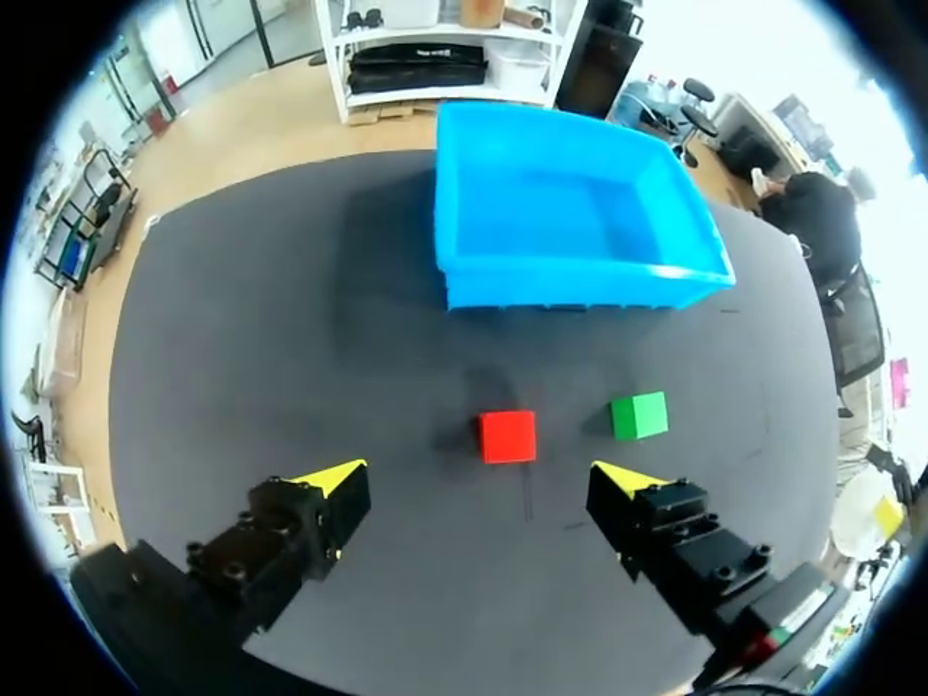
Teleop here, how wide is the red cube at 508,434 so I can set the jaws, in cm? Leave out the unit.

3.4

